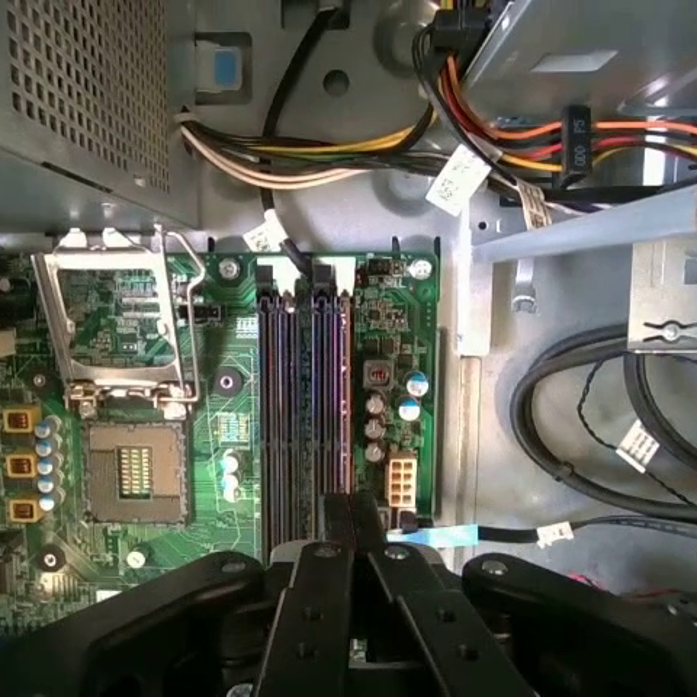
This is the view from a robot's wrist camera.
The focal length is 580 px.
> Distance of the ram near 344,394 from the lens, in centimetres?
21.2
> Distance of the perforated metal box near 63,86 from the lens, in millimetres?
111
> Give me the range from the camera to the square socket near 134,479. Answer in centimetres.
22.9
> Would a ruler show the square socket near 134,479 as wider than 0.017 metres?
yes
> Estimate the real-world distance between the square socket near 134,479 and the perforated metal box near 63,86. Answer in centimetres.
15.8
